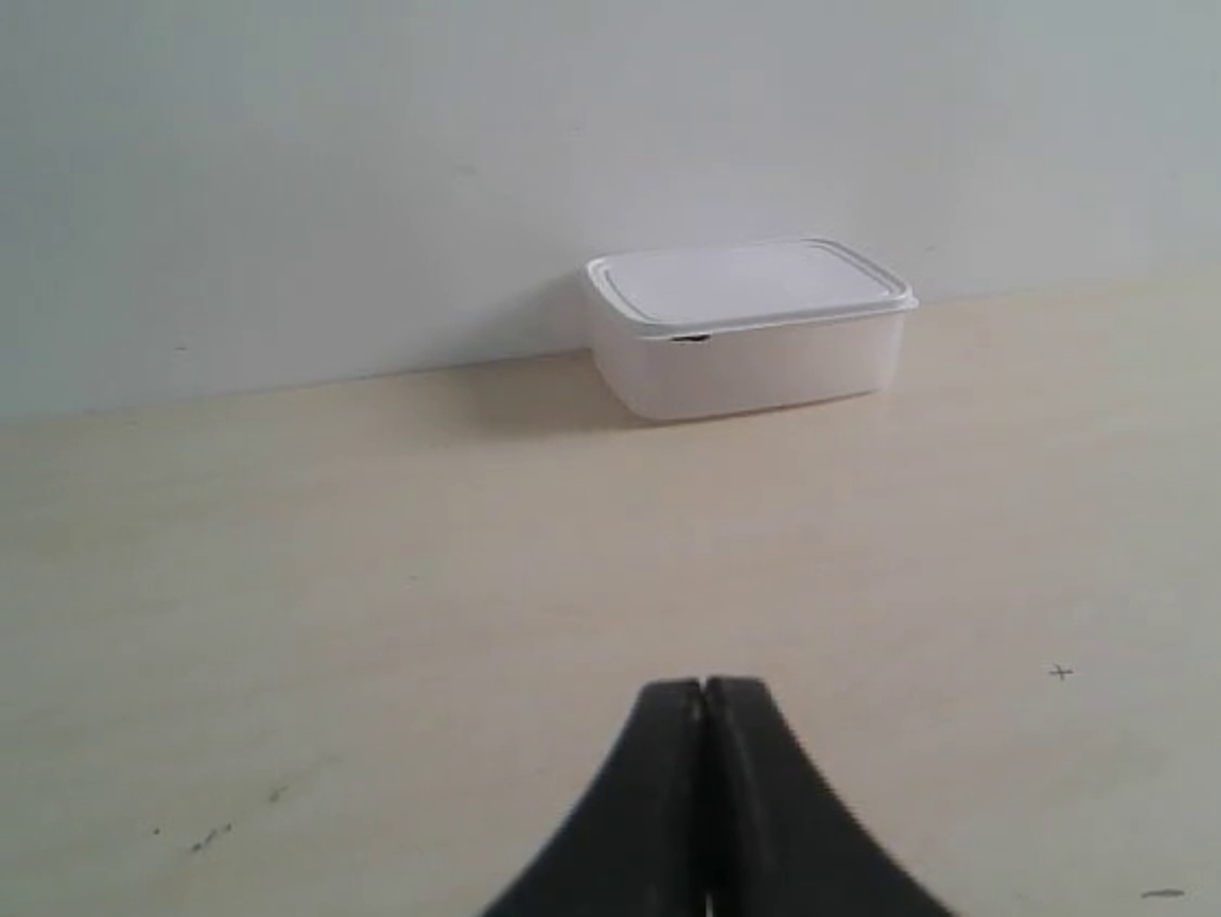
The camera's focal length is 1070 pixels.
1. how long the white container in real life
0.187 m.
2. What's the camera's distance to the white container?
0.596 m.
